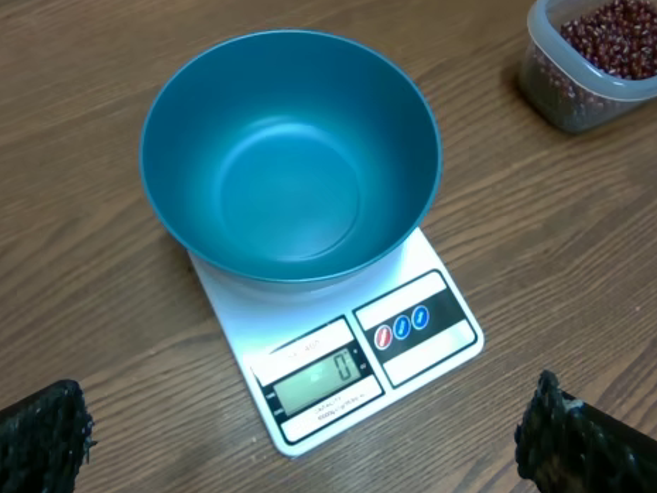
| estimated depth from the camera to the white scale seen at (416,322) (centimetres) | 30.2 |
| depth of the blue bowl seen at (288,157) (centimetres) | 32.0 |
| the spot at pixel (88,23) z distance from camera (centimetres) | 41.4 |
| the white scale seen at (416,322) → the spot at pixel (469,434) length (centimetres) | 7.7 |
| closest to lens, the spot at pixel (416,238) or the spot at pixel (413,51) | spot at pixel (416,238) |
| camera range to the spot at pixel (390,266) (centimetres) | 31.4 |
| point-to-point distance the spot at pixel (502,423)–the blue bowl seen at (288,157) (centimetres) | 22.6 |
